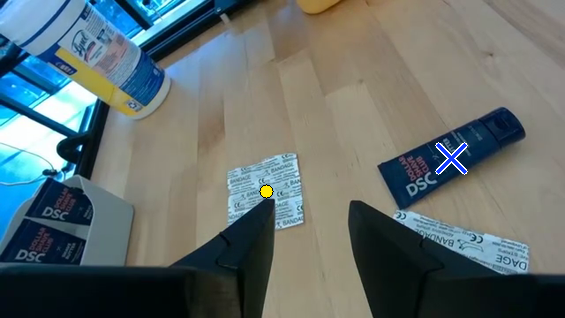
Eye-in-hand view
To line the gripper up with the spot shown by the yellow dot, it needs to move 0.03 m to the left.
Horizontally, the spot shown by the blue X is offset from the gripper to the right.
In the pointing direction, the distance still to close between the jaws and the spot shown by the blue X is 0.11 m.
